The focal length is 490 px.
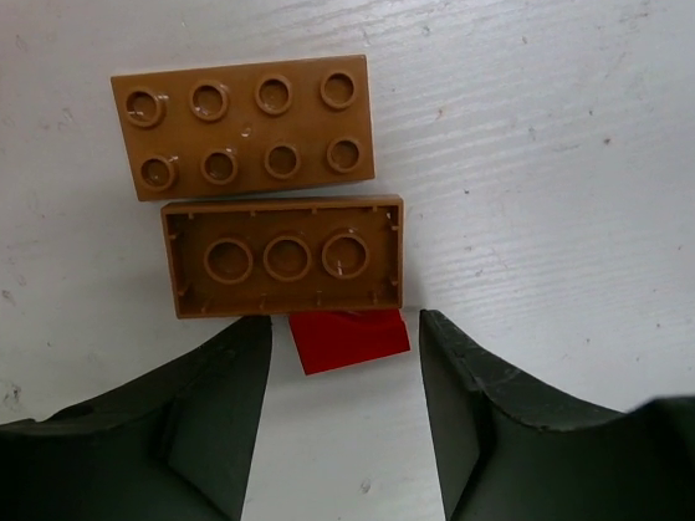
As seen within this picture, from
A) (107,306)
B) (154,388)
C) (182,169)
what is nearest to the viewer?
(154,388)

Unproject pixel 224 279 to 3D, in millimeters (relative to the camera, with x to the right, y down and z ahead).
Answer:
(-34, 5, 136)

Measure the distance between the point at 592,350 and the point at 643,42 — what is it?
96 millimetres

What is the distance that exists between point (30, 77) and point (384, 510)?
0.177 meters

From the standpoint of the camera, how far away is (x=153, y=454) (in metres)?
0.068

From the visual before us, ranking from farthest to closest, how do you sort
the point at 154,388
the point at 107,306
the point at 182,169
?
the point at 107,306, the point at 182,169, the point at 154,388

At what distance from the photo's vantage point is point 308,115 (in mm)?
124

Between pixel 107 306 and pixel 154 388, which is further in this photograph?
pixel 107 306

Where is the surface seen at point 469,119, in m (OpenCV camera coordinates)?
(0.034, -0.040, 0.136)

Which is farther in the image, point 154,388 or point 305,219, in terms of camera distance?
point 305,219

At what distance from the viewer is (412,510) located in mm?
179

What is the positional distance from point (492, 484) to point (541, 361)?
0.106 m

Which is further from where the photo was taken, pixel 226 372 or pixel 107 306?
pixel 107 306

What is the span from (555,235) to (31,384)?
17.1cm

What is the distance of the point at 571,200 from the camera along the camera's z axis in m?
0.145

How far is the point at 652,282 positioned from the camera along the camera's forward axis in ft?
0.510

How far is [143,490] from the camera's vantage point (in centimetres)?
6.5

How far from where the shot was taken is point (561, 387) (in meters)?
0.166

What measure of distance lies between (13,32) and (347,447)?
15.5 cm

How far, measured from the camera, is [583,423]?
0.062 m

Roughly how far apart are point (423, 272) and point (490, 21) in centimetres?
7.2

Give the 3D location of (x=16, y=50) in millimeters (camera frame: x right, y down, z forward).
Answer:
(-84, -53, 125)

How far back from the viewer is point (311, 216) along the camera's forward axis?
5.25 inches
